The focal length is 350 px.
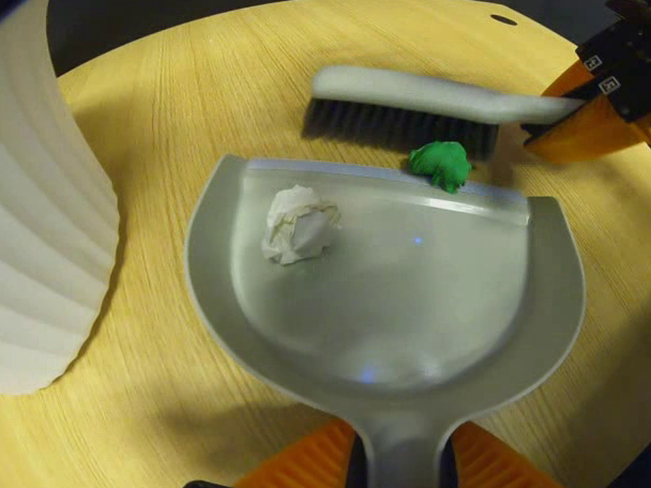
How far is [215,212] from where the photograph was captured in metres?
0.174

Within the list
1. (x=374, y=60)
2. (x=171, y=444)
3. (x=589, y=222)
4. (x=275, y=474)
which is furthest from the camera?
(x=374, y=60)

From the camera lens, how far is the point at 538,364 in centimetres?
12.3

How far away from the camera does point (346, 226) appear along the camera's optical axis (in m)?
0.193

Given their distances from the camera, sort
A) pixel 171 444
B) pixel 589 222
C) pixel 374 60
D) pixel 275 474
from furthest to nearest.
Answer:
pixel 374 60 > pixel 589 222 > pixel 171 444 > pixel 275 474

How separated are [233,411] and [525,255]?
19.6 cm

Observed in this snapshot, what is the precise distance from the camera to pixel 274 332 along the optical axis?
0.163m

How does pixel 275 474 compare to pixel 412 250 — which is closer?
pixel 275 474

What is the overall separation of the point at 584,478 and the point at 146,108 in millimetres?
528

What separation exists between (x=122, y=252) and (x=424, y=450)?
0.231 metres

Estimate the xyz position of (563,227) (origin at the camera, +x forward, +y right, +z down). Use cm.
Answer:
(16.2, 13.5, -1.5)

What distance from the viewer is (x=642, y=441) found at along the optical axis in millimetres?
119

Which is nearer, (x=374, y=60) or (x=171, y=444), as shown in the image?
(x=171, y=444)

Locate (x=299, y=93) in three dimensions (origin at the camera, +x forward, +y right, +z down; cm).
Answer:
(29.0, -3.1, -15.7)

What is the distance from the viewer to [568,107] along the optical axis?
0.157m

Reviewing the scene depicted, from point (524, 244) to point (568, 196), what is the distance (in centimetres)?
10.0

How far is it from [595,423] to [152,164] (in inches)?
15.67

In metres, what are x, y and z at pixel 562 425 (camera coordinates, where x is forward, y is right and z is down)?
(0.141, 0.138, 0.123)

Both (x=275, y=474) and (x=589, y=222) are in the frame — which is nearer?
(x=275, y=474)

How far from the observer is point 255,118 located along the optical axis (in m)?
0.275

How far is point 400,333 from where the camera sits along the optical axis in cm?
16.2

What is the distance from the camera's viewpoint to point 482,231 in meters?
0.188

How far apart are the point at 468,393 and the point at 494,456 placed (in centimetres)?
4.6
